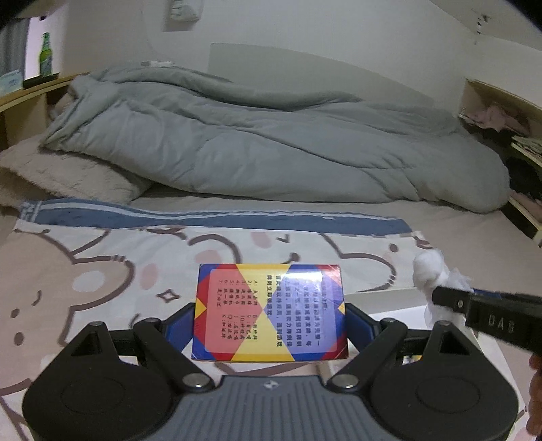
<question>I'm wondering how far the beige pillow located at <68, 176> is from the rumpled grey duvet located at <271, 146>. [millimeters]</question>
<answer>509 mm.</answer>
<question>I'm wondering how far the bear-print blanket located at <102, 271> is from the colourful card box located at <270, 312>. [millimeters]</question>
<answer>376 mm.</answer>
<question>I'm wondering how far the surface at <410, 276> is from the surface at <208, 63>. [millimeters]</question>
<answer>1051 mm.</answer>
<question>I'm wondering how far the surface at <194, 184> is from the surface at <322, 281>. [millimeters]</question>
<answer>521 mm.</answer>
